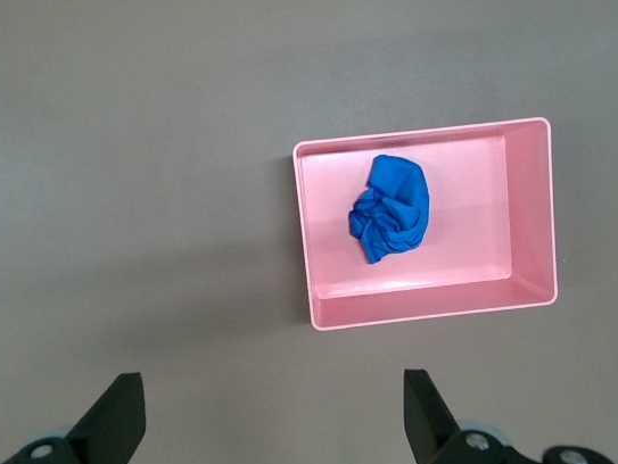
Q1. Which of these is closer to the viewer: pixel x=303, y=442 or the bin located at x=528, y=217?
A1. bin located at x=528, y=217

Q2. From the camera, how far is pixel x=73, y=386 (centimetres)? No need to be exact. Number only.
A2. 67

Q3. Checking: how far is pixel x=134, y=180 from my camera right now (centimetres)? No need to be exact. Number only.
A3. 63

